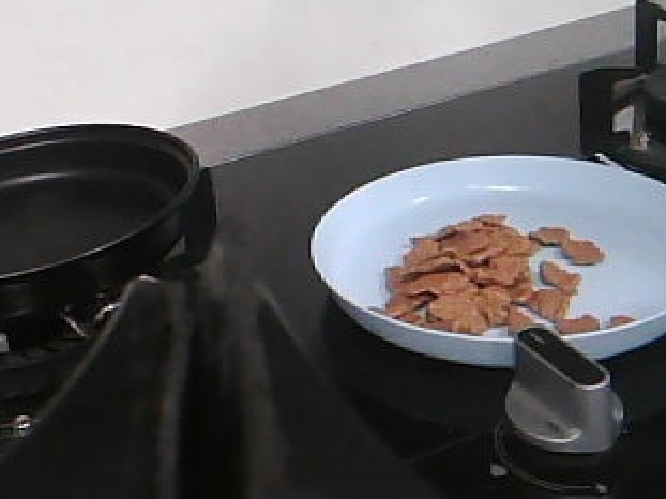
**Find the depth of the surface at (x=191, y=283). Report lengths in cm. Digits only.**
12.4

**Find the depth of the surface at (x=534, y=350). Report lengths in cm. Digits only.**
40.8

**Find the depth of the surface at (x=377, y=377). Report lengths in cm. Digits only.**
46.7

**Find the depth of the surface at (x=283, y=78). Report lengths in cm. Digits only.**
80.9

**Find the depth of the surface at (x=168, y=288). Report lengths in cm. Digits only.**
11.9

**Find the depth of the surface at (x=527, y=292). Report lengths in cm. Digits only.**
49.8

**How far is the surface at (x=219, y=97) from me, looking through this camera in cm? Digits only.**
78.9

